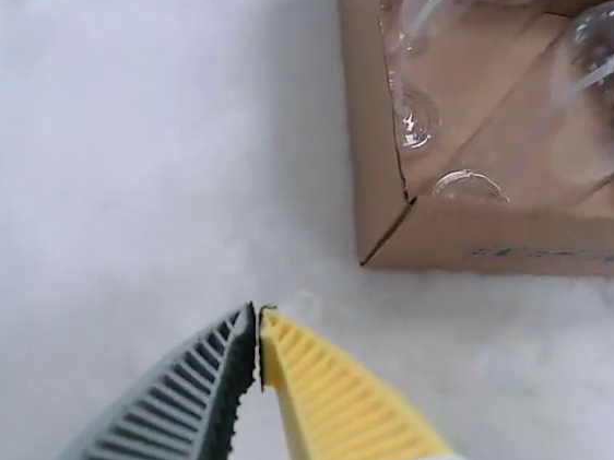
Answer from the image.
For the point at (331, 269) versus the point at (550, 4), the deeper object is the point at (550, 4).
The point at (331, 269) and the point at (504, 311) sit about 67 millimetres from each other.
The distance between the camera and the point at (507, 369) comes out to 177 millimetres.
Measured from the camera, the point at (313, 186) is 203 millimetres away.
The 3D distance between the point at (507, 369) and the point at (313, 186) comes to 100 millimetres.
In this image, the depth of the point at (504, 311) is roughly 188 millimetres.
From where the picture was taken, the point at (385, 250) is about 175 millimetres away.
